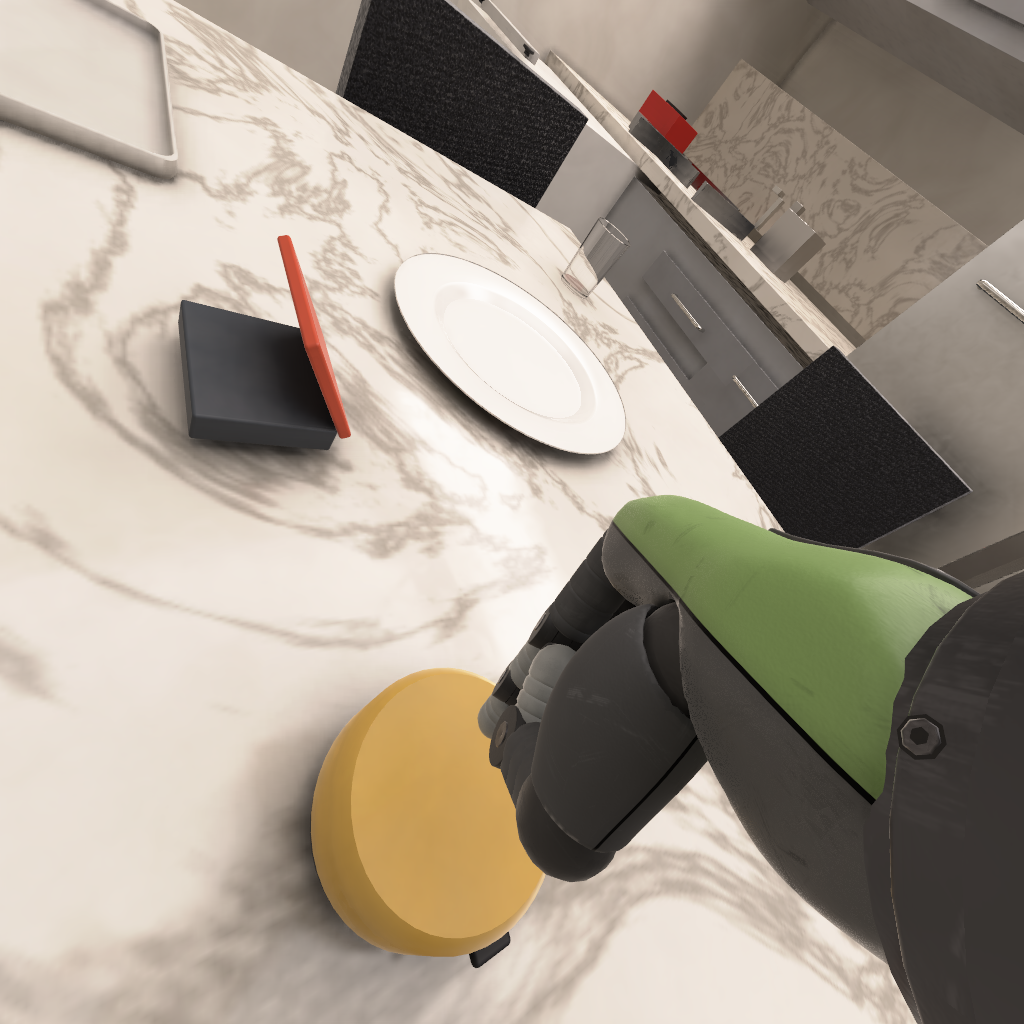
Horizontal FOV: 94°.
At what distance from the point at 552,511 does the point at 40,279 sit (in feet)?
1.263

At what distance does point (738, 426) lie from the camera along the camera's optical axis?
1468mm

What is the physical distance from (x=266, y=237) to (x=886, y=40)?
358.4 centimetres

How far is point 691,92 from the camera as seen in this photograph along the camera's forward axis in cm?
318.3

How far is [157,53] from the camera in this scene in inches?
19.78

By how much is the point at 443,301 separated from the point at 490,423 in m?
0.176

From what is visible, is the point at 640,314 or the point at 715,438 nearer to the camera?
the point at 715,438

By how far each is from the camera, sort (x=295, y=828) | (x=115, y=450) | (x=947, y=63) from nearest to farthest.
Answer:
(x=295, y=828) → (x=115, y=450) → (x=947, y=63)

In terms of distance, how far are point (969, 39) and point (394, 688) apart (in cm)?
316.7

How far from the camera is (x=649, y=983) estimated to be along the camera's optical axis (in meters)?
0.253

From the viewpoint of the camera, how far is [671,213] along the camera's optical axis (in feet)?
7.470

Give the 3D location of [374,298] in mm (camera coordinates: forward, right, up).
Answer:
(482, -139, 215)

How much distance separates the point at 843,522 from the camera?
1258 mm

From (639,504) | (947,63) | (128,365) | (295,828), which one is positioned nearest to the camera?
(639,504)

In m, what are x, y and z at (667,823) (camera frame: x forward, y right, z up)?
(0.318, 0.103, -0.207)

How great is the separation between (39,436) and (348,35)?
318.9cm

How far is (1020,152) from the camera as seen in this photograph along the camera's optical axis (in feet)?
8.113

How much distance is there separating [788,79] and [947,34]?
5.565 ft

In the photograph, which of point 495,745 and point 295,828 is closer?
point 495,745

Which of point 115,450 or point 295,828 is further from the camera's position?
point 115,450

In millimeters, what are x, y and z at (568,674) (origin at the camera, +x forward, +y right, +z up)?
(95, 11, -32)

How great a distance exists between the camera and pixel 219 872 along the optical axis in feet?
0.615

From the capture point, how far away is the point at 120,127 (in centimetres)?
40.3
